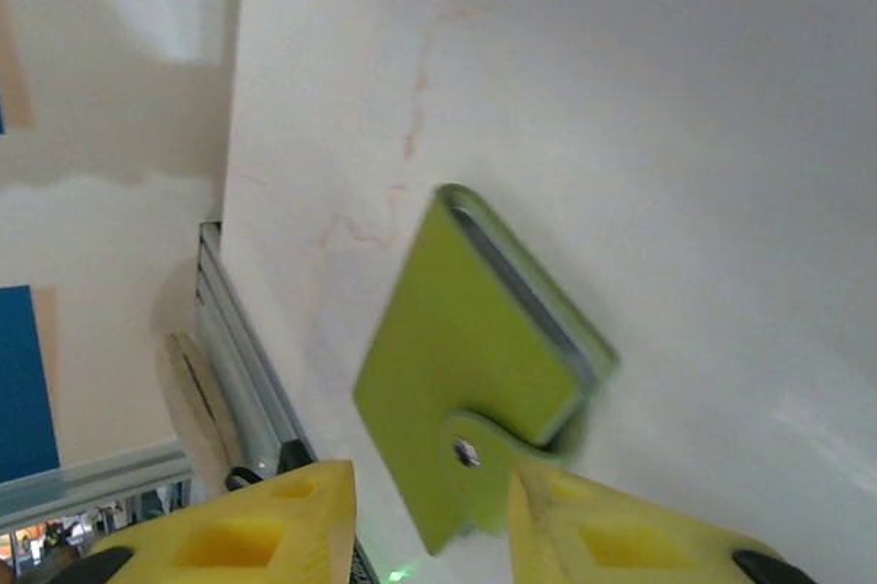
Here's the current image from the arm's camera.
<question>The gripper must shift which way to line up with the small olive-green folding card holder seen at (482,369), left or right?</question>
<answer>Should be right.</answer>
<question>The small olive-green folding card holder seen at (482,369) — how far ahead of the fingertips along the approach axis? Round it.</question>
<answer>About 3 inches, forward only.</answer>
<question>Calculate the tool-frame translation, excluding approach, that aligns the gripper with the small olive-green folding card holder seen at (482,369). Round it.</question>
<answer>It's 1 inch right and 1 inch down.</answer>
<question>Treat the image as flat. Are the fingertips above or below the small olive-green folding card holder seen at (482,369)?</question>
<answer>In the image, the fingertips are below the small olive-green folding card holder seen at (482,369).</answer>
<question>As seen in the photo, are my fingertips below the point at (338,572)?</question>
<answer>No.</answer>
